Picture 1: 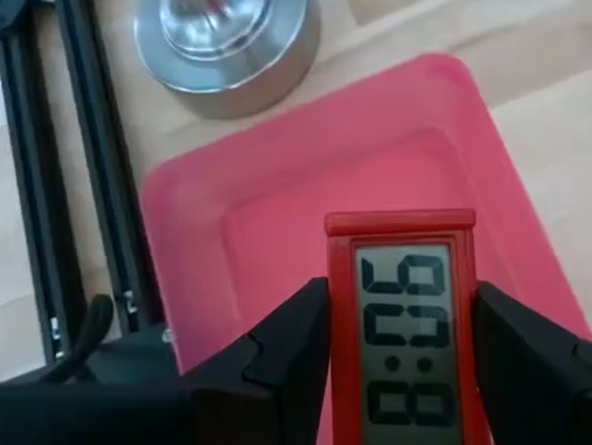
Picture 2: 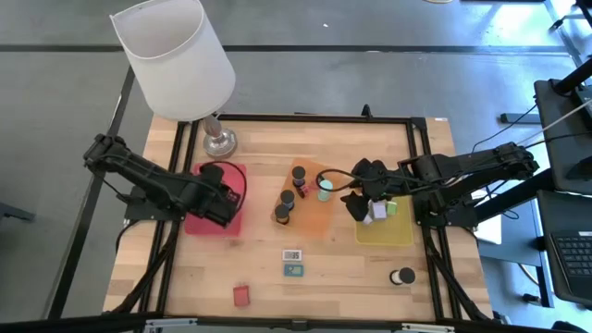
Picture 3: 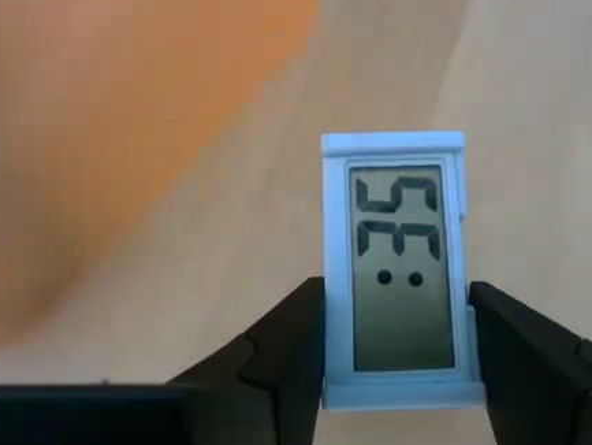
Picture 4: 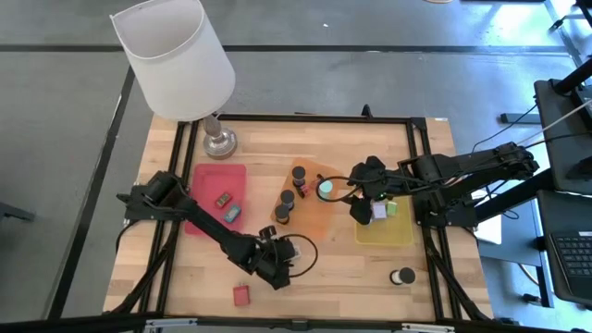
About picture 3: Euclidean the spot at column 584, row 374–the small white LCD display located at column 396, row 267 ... 1.9 inches.
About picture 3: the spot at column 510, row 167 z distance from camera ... 5.5 inches.
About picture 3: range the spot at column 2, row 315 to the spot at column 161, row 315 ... 2.0 inches.
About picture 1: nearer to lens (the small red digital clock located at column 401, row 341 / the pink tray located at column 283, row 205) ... The small red digital clock.
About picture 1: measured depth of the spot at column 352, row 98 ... 9.3 inches.
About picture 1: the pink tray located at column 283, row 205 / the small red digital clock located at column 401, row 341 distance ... 8.2 inches.
